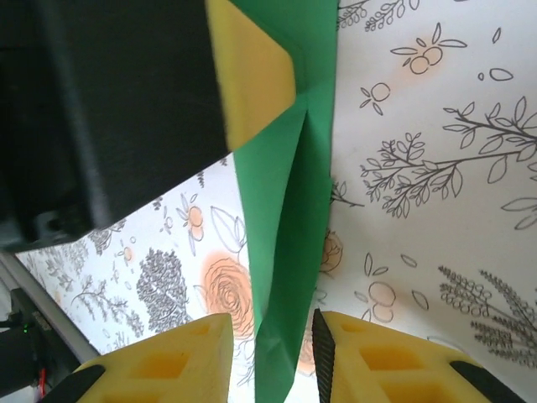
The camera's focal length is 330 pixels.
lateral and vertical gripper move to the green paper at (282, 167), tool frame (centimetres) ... right: 0.4 and up: 3.0
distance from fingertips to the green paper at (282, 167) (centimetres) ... 5.8
